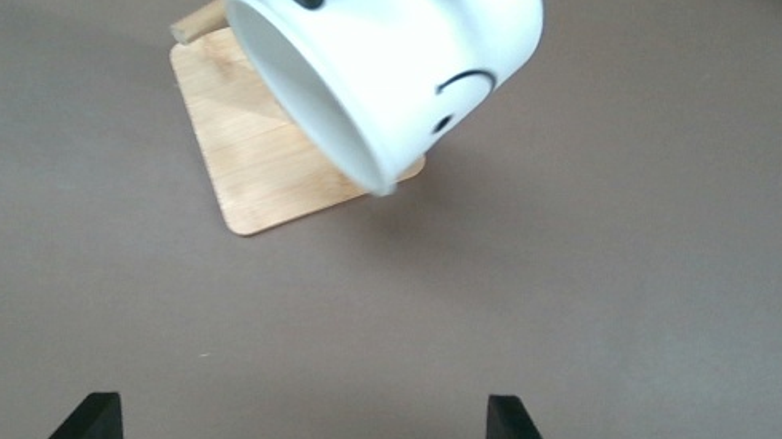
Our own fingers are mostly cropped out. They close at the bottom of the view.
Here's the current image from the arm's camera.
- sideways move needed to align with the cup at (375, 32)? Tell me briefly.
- From here, 0.02 metres to the right.
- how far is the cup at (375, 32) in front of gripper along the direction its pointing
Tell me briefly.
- Roughly 0.04 metres ahead of the tips.
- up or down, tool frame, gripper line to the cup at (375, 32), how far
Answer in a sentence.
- The cup at (375, 32) is 0.11 metres up.
